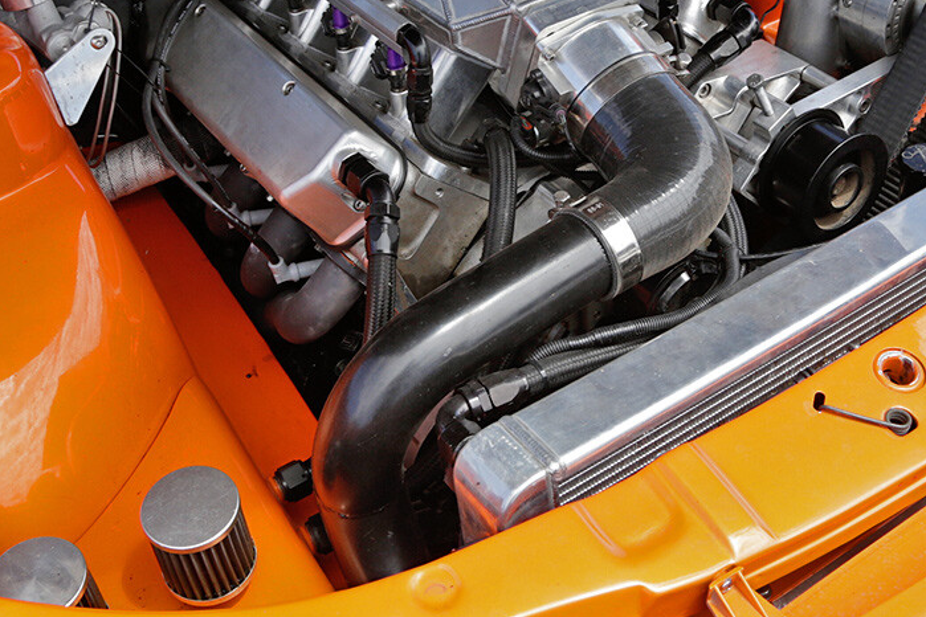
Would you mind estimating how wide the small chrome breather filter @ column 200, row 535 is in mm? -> 66
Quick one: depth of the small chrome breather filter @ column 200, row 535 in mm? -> 935
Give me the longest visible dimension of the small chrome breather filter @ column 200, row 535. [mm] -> 97
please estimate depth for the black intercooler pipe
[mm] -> 984
